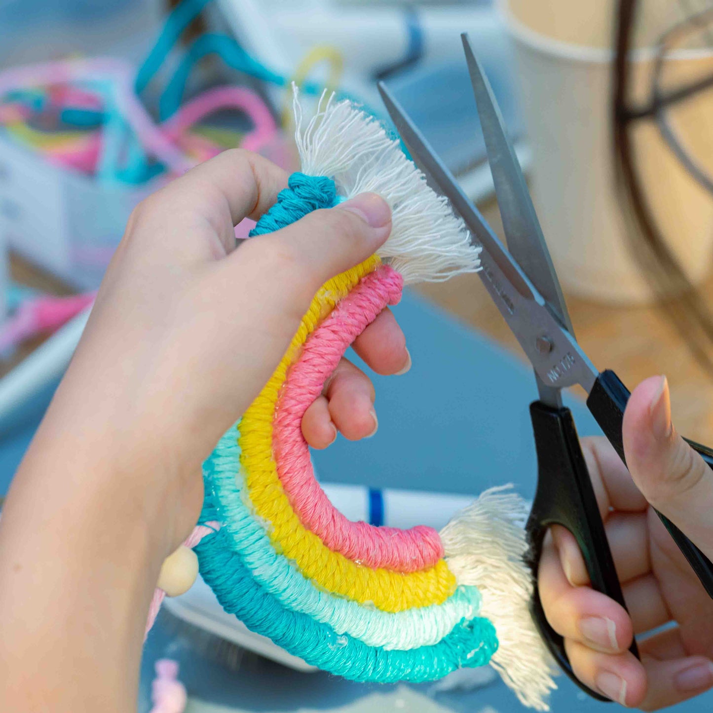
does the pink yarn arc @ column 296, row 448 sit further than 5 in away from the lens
Yes.

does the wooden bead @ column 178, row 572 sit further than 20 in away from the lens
No.

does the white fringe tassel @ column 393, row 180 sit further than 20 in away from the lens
No.

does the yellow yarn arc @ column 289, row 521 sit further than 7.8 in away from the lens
Yes.

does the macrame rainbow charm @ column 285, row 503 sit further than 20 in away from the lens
No.

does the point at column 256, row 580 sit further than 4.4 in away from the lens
Yes.

